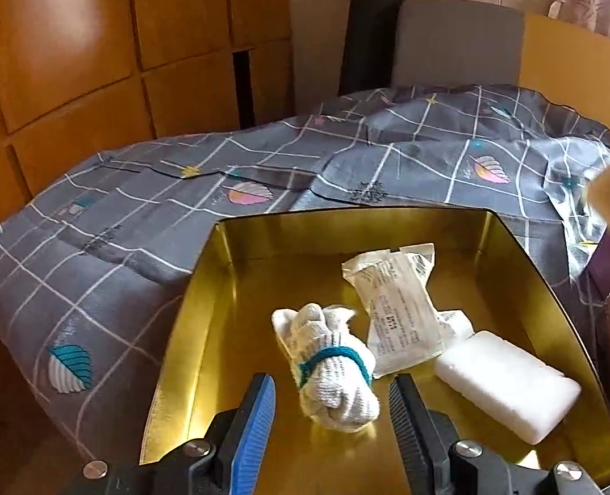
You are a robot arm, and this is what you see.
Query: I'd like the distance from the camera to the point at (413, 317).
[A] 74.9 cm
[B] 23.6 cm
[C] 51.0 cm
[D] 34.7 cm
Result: B
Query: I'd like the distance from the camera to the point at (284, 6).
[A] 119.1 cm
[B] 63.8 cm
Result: A
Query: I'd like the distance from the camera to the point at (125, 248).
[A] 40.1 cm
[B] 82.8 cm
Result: A
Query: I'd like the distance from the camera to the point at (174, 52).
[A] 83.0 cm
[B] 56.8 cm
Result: A
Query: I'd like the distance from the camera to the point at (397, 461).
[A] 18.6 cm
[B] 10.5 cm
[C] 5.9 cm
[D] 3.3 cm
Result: A
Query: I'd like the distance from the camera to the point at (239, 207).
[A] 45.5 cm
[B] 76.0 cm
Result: A
